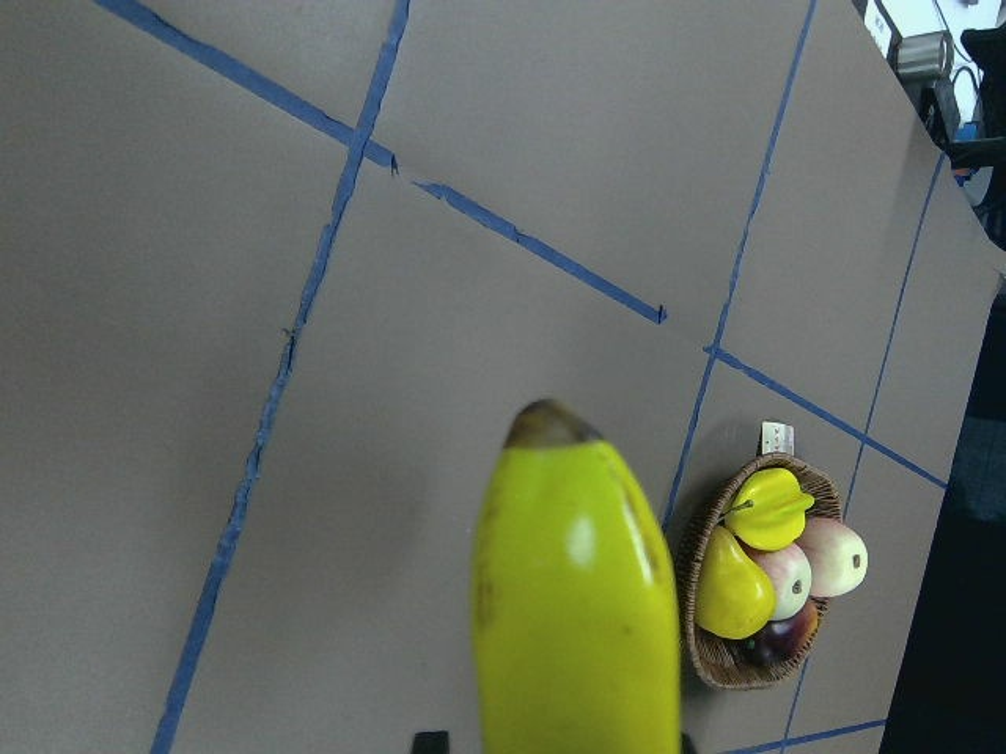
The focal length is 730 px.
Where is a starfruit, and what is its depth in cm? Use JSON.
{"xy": [766, 517], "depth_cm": 65.5}
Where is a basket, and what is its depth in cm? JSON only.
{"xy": [717, 660], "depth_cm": 69.5}
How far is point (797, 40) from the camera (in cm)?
68.4
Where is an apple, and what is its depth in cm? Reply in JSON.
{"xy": [833, 549], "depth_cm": 75.5}
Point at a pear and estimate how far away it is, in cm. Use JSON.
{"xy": [734, 597], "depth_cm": 61.8}
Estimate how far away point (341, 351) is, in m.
0.405
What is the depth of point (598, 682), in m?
0.131
